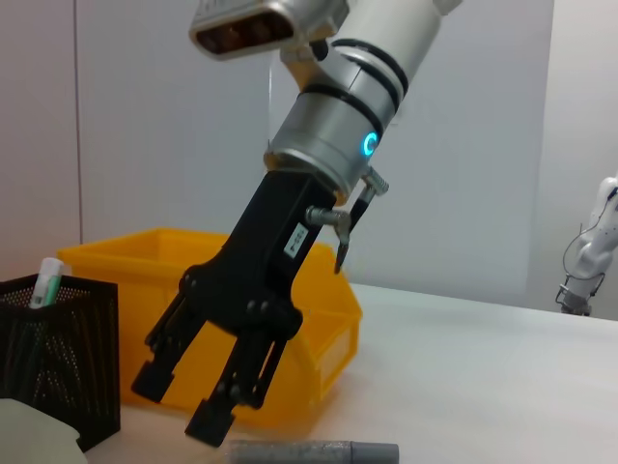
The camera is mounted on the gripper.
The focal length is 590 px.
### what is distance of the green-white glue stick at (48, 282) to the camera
0.425 metres

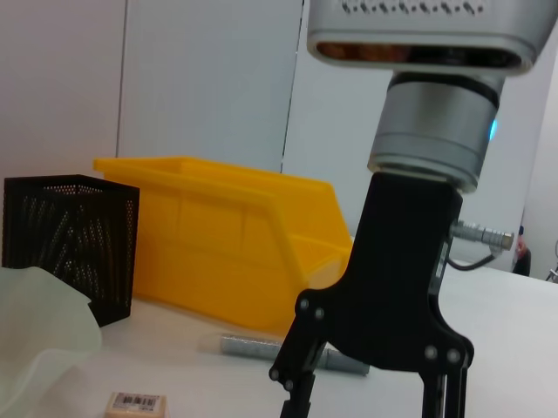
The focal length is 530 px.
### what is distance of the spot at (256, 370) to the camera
0.386 metres

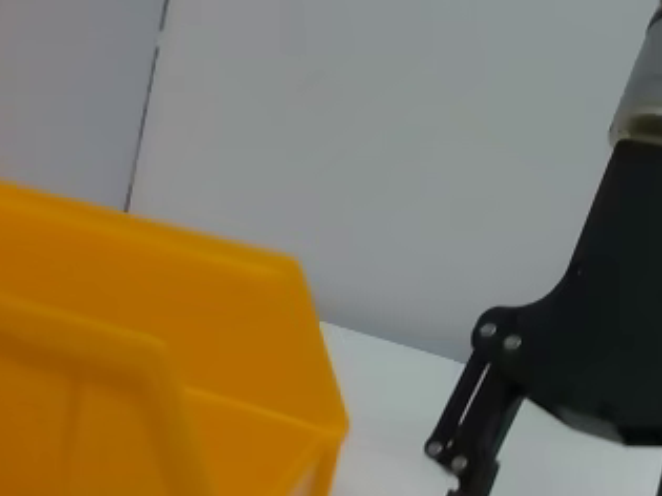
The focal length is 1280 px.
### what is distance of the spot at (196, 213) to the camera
0.900 metres

